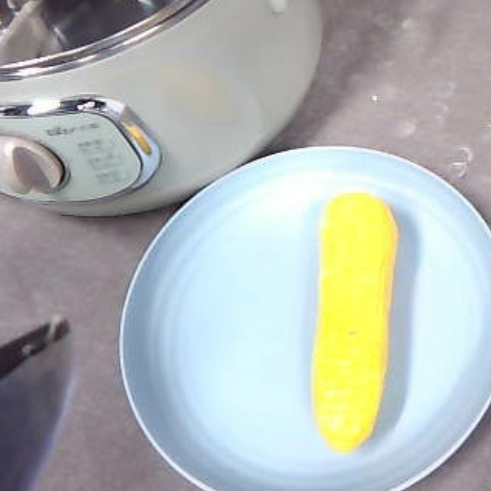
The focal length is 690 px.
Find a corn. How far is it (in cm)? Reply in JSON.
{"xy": [355, 318], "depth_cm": 32.8}
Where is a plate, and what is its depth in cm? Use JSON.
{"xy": [201, 345], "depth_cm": 37.0}
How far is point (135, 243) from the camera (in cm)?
42.1
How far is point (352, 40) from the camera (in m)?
0.489
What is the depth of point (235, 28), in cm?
35.3
